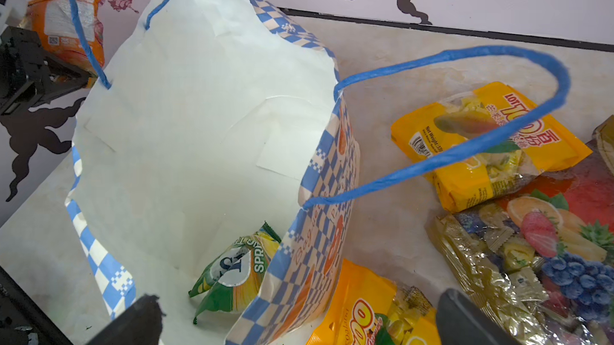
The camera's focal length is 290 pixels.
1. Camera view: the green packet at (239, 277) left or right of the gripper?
left
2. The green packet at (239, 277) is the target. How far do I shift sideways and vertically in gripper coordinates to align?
left by 5.5 cm, then down by 15.4 cm
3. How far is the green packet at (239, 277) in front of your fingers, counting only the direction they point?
13.9 cm
